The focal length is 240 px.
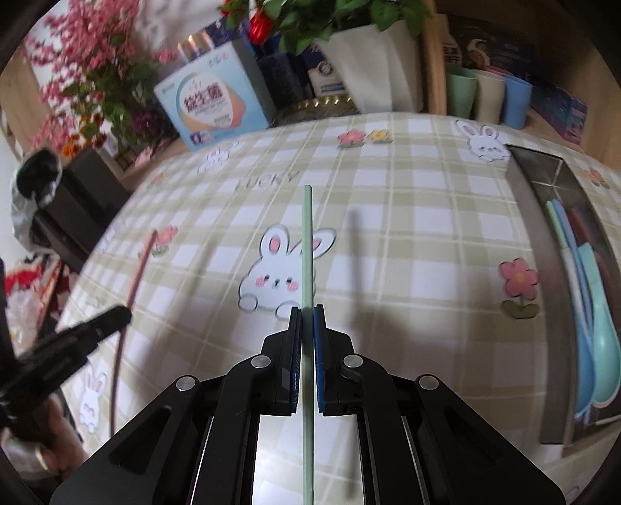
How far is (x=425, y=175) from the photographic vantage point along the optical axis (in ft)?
0.744

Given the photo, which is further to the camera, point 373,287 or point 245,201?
point 245,201

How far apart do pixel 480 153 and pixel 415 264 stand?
0.676 ft

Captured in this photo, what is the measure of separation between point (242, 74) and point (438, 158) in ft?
1.371

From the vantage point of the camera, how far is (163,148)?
2.529ft

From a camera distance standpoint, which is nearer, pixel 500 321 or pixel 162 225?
pixel 500 321

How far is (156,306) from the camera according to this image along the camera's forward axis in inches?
8.86

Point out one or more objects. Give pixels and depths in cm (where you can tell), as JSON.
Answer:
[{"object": "pink chopstick", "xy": [137, 276]}, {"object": "pale green chopstick", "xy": [306, 241], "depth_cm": 15.2}, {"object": "metal tray", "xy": [524, 216]}]

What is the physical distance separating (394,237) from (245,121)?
473mm

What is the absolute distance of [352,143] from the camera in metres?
0.301

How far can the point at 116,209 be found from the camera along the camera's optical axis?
59.8 cm

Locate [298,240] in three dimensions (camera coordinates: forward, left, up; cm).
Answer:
(22.0, 0.7, 1.6)

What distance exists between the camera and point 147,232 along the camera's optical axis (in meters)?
0.333

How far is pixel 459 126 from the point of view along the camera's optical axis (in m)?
0.254

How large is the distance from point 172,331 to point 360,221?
0.209m

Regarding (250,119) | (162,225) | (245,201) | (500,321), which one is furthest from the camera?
(250,119)

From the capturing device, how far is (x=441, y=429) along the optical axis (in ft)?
0.140

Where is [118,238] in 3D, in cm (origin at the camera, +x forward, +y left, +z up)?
(36.9, 37.5, 3.8)
